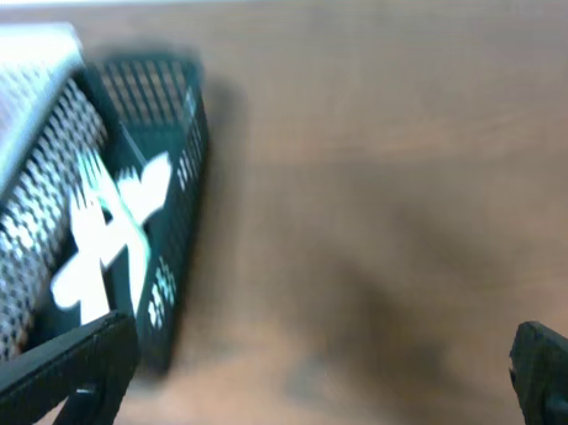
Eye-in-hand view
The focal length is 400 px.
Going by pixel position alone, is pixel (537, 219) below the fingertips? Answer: No
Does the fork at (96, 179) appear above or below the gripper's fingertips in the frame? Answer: Above
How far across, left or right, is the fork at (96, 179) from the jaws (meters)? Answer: Left by 0.204 meters
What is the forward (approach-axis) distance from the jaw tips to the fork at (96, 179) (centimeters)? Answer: Around 25.9 centimeters
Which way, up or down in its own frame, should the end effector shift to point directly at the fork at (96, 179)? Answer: Down
